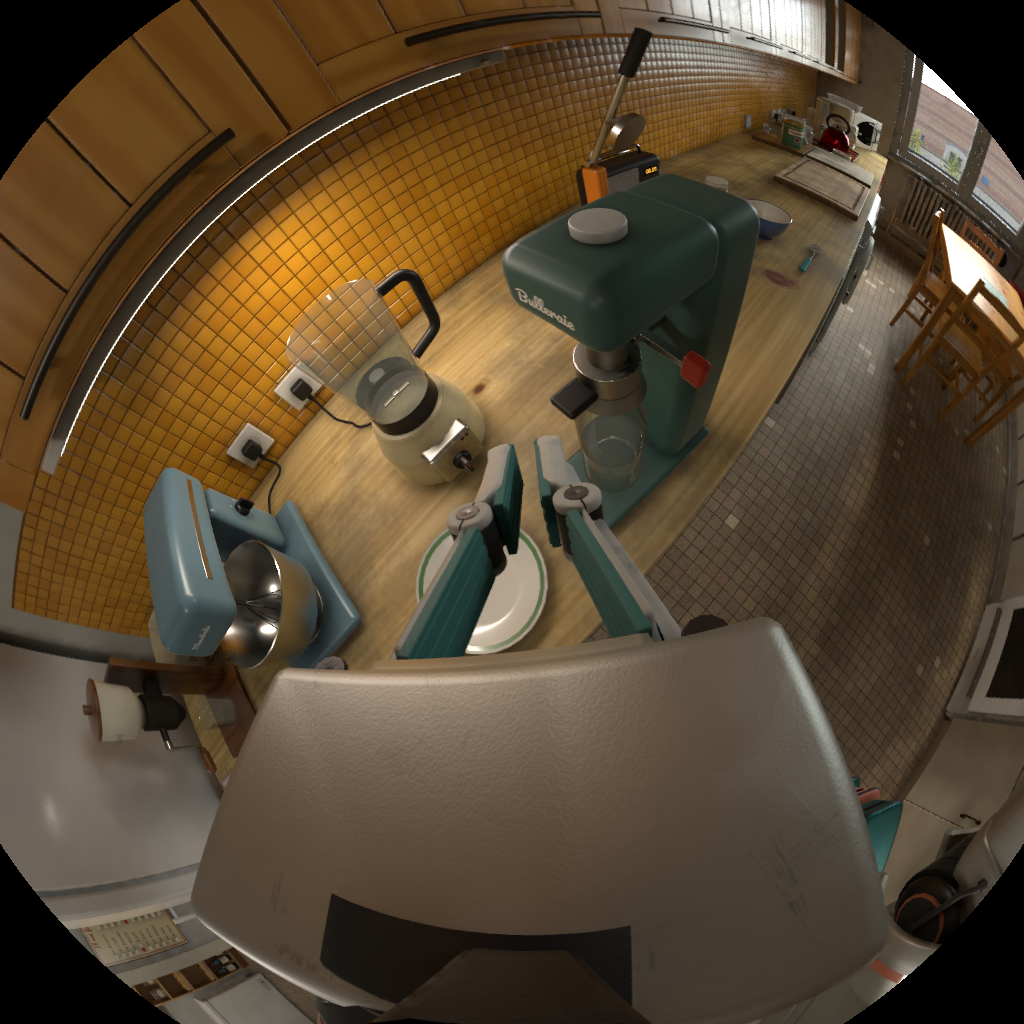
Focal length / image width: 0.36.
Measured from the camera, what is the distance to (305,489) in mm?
675

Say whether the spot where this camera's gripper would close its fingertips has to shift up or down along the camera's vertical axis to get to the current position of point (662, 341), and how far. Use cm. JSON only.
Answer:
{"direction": "up", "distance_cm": 12.3}

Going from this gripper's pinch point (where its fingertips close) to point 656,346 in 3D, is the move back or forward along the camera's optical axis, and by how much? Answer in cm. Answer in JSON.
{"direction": "forward", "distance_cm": 9.1}

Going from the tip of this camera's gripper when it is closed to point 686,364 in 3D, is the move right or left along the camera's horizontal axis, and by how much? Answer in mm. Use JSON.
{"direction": "right", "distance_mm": 126}

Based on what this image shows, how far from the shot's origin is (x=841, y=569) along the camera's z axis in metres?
1.067

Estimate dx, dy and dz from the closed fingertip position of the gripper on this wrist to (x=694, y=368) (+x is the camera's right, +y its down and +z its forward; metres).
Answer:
(0.130, -0.093, 0.069)

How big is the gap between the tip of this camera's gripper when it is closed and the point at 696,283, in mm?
179

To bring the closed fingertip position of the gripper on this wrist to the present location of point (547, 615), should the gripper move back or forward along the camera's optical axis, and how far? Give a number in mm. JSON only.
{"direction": "forward", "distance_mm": 309}

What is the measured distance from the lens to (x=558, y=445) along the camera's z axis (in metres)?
0.166

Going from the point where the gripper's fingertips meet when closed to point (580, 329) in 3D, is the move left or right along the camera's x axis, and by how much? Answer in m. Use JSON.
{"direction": "right", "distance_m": 0.031}

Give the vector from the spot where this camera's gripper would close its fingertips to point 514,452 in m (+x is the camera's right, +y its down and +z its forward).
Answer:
(-0.007, -0.012, 0.005)

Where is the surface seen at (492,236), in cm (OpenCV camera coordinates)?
(-4.7, -67.1, 72.0)

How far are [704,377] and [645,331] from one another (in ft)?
0.212

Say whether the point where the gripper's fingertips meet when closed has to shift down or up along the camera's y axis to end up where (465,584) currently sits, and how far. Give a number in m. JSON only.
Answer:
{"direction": "down", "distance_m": 0.039}

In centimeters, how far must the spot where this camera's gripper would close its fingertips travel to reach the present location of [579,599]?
34.2

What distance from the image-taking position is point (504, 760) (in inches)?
1.56

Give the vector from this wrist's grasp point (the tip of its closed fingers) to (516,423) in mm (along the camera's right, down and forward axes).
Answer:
(-1, -127, 414)

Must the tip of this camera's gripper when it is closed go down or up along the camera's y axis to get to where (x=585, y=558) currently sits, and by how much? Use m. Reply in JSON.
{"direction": "down", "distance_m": 0.030}
